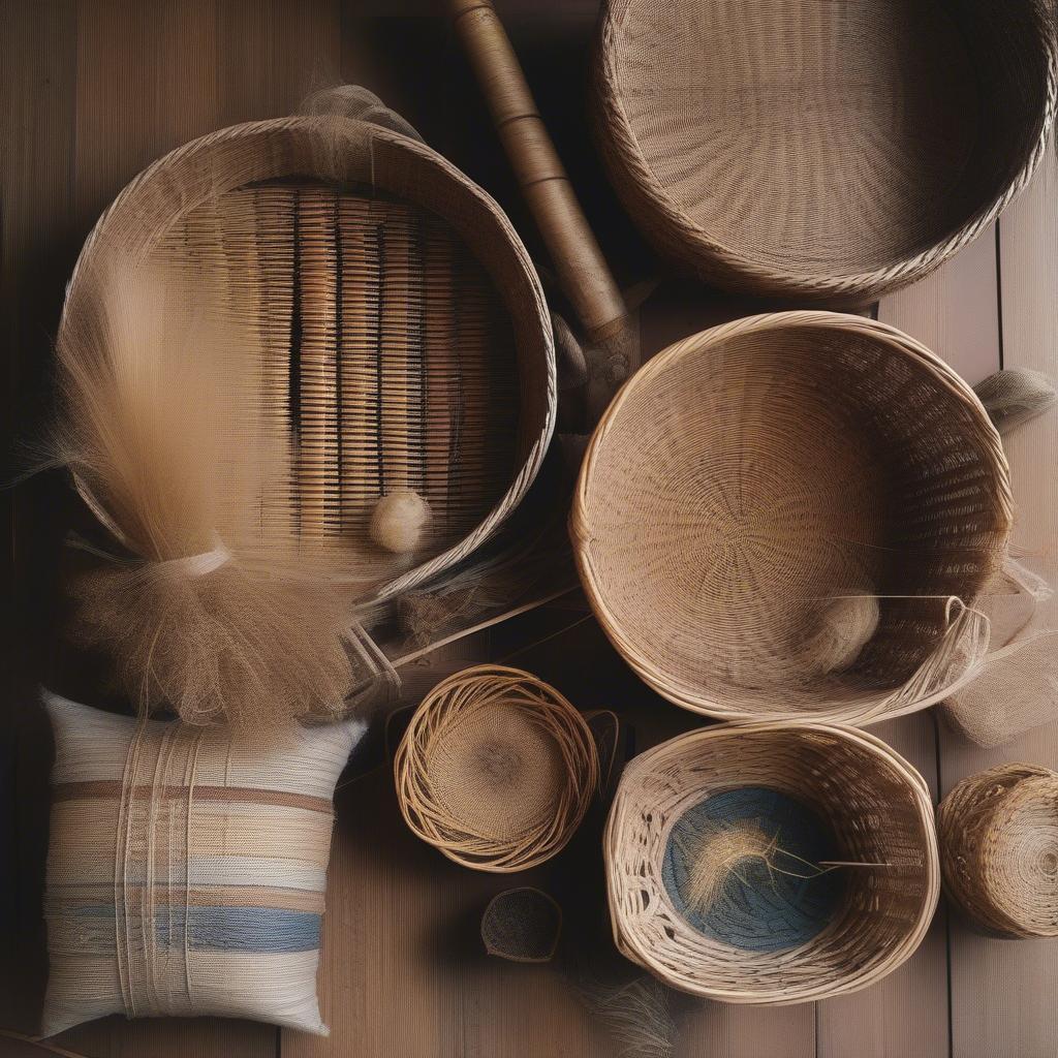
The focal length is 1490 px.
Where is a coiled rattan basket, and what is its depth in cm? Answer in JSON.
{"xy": [355, 322], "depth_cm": 162.4}
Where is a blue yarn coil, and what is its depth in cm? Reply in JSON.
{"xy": [752, 877], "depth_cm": 159.6}
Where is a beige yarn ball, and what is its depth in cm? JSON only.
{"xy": [843, 632], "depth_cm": 158.3}
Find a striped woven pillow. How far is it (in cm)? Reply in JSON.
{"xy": [185, 869], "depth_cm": 147.0}
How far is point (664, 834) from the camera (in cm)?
159.0
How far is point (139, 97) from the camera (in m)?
1.683
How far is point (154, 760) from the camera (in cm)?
149.0
